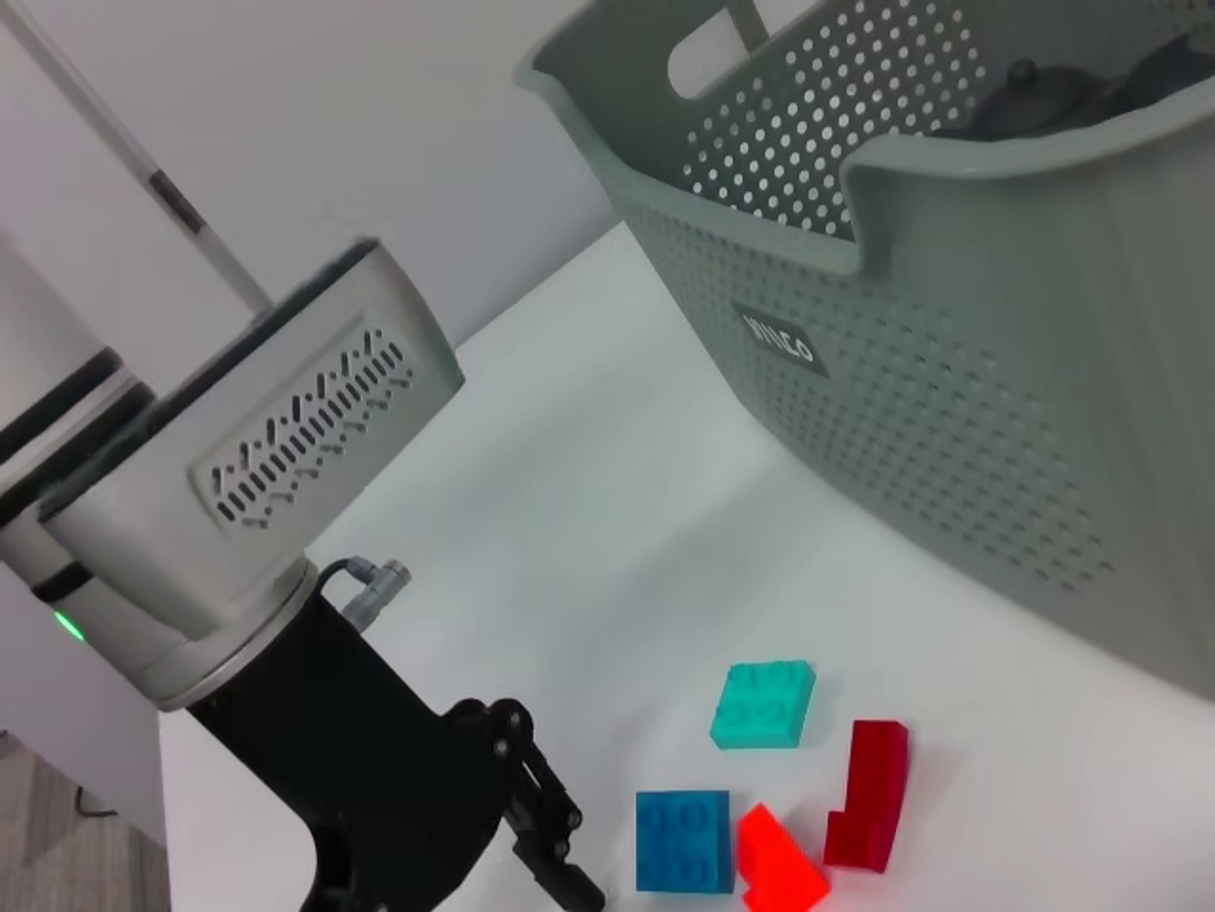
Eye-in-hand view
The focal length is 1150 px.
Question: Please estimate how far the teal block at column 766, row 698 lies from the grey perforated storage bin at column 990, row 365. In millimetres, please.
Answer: about 169mm

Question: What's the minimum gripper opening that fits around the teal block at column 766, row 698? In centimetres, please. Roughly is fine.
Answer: about 3cm

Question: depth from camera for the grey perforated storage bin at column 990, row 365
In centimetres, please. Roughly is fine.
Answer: about 28cm

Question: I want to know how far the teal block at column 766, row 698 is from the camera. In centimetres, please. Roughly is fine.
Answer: about 40cm

